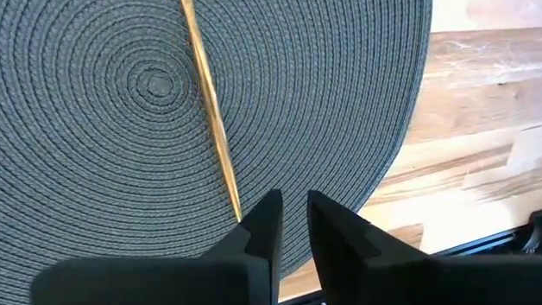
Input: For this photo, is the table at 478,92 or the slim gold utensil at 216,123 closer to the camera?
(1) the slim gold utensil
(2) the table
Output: 1
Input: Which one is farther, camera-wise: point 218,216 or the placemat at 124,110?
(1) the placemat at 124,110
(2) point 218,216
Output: 2
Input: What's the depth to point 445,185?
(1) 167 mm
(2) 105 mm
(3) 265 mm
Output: 3
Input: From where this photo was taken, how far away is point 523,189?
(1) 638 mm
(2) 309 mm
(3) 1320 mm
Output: 2
